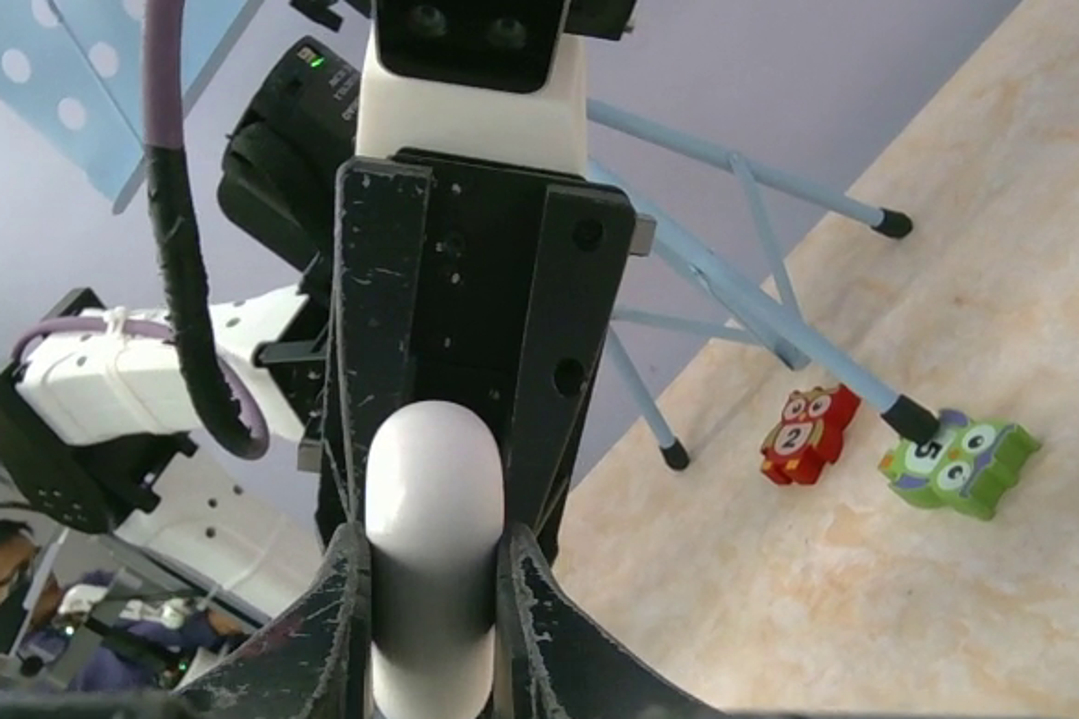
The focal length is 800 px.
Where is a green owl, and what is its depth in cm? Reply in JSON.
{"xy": [954, 472], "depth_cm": 41.0}
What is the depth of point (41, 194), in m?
0.755
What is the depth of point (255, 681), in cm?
7.8
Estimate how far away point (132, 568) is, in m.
0.888
